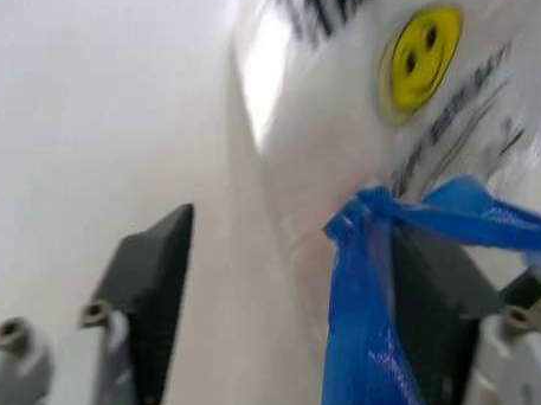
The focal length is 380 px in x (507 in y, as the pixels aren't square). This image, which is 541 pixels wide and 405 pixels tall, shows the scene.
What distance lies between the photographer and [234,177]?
361 millimetres

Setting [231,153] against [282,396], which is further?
[282,396]

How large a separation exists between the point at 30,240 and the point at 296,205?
0.737ft

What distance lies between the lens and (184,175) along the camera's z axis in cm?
34.3

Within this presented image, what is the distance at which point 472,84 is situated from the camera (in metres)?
0.418

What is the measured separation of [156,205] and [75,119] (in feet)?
0.278

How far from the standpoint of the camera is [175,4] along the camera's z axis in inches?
12.09

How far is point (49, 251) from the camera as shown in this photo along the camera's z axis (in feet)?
1.034

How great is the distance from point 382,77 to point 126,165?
23.0 cm

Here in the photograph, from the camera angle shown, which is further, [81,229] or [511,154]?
[511,154]

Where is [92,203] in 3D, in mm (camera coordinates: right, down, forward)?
(-151, 0, 319)

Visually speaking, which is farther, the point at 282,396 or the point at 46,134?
the point at 282,396

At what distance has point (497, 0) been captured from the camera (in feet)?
1.316

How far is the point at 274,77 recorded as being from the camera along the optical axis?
308 millimetres

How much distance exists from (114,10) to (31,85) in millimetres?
76

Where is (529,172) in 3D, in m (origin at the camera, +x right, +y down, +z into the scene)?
(0.324, -0.028, 0.500)

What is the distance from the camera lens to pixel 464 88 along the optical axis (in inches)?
16.27

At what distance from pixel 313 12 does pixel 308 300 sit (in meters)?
0.184

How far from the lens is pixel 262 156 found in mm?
318

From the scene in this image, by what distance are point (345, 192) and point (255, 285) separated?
0.404 feet

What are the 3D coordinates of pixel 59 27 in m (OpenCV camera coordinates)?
(-0.156, -0.097, 0.281)
